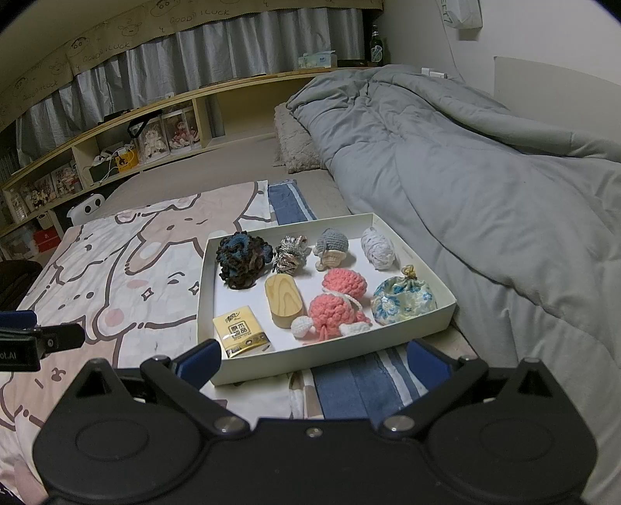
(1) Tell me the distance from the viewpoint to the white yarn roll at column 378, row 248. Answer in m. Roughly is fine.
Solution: 0.45 metres
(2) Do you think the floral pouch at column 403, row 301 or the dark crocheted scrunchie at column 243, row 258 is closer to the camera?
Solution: the floral pouch
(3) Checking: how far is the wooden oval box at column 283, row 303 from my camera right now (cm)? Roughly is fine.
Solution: 38 centimetres
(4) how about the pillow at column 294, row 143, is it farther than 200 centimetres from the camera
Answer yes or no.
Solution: no
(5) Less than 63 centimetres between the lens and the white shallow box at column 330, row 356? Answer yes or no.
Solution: yes
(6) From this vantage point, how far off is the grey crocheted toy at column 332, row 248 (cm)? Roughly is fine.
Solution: 45 centimetres
